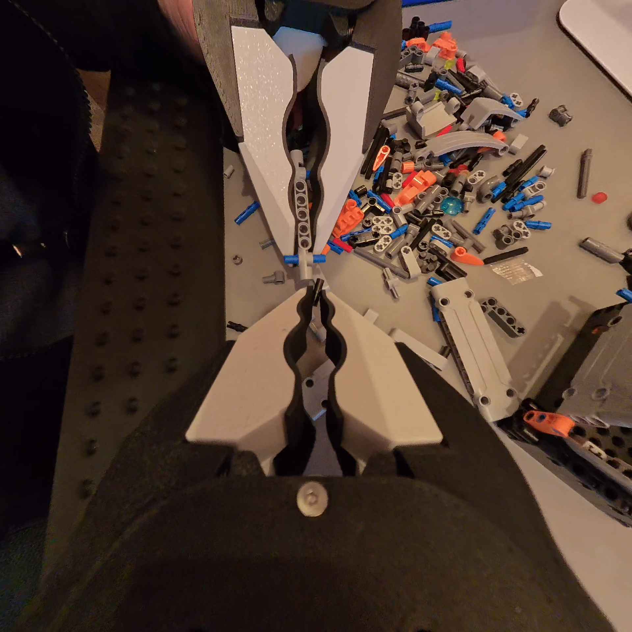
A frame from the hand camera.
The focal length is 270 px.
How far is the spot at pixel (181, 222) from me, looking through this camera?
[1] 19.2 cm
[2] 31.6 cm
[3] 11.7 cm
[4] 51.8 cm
[1]
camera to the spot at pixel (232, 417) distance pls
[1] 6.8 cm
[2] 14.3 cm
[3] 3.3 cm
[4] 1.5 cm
[1]
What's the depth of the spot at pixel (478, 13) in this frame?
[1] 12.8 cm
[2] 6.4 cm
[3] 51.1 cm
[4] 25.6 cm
[4]
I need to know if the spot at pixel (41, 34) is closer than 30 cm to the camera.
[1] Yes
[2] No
[1]
